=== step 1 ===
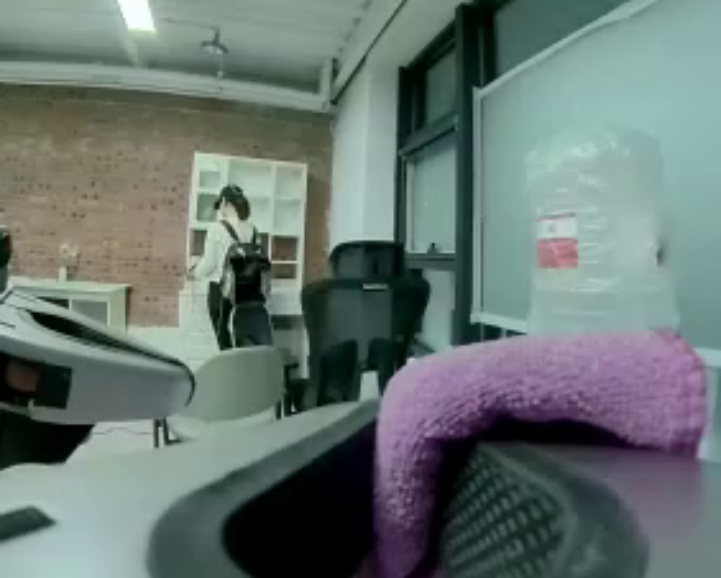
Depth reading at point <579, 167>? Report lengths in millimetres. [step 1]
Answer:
Close to 569 millimetres.
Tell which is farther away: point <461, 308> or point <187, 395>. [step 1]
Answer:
Point <461, 308> is further.
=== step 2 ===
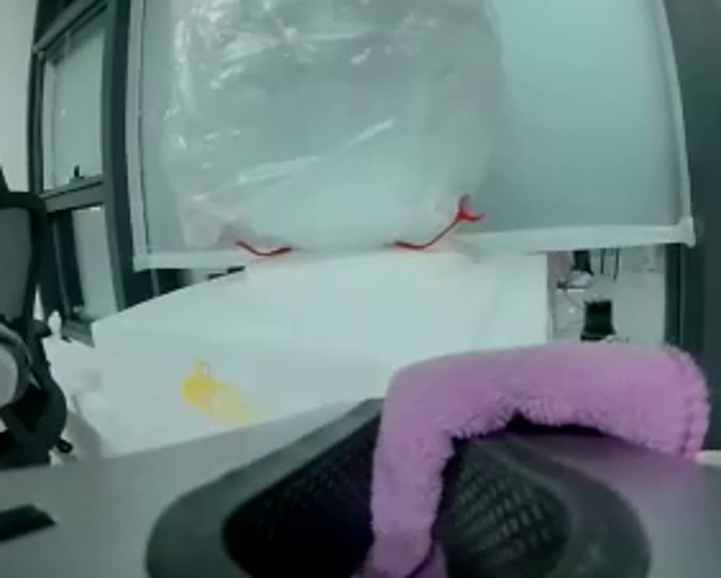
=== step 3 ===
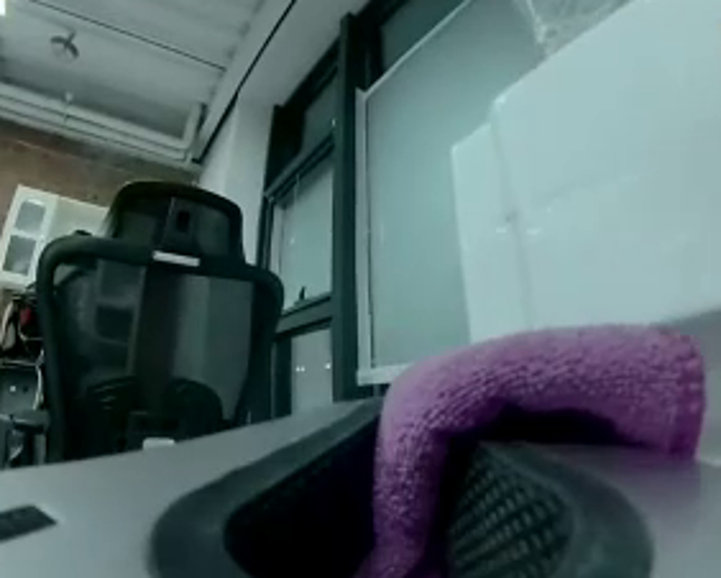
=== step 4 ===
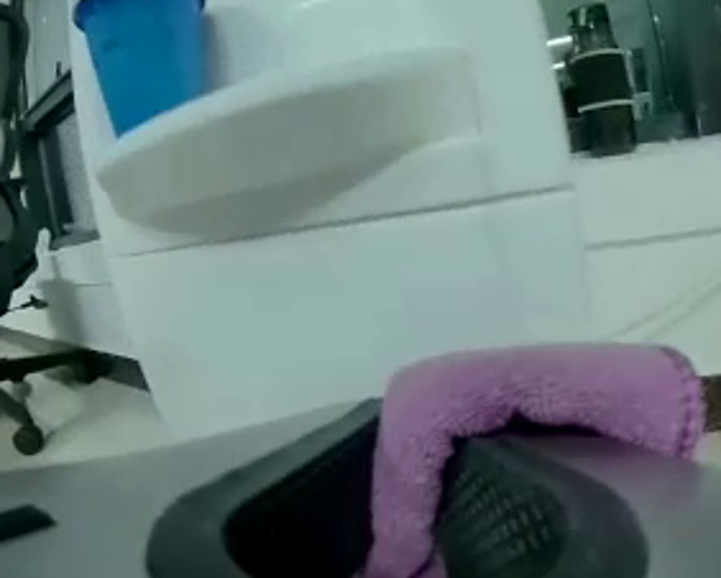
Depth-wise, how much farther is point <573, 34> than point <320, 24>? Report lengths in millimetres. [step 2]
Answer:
Point <573, 34> sits 406 millimetres further back.
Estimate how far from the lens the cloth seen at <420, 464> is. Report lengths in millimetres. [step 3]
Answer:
I'd estimate 96 millimetres.
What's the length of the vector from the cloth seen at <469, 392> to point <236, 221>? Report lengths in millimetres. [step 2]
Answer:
The distance is about 190 millimetres.
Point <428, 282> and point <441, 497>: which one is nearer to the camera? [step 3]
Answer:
The nearer one is point <441, 497>.
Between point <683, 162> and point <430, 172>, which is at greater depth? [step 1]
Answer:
Point <430, 172>, I'd say.
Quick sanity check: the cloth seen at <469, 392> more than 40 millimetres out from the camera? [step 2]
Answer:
yes
